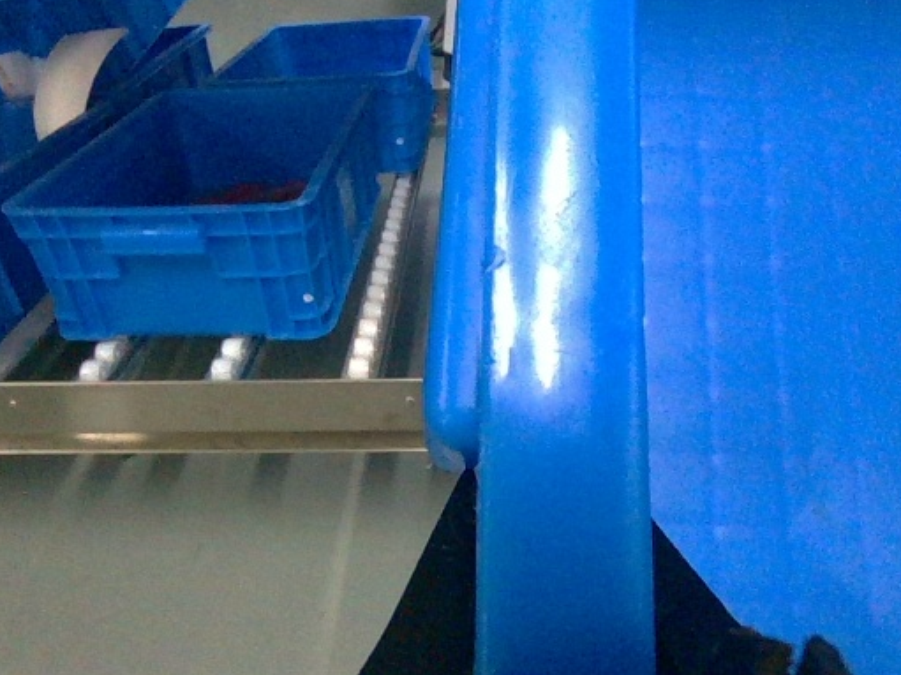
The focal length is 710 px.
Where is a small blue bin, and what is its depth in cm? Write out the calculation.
Position in the image: (136, 258)
Edge pixels: (6, 212), (372, 212)
Size in pixels = 372 − 6 = 366 px
Actual size ≈ 41.9 cm
Distance from the camera = focal length × actual size ÷ size in pixels = 710 × 41.9 ÷ 366 = 81.3 cm
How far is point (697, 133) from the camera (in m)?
0.250
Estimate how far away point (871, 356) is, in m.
0.228
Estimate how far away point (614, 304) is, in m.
0.072
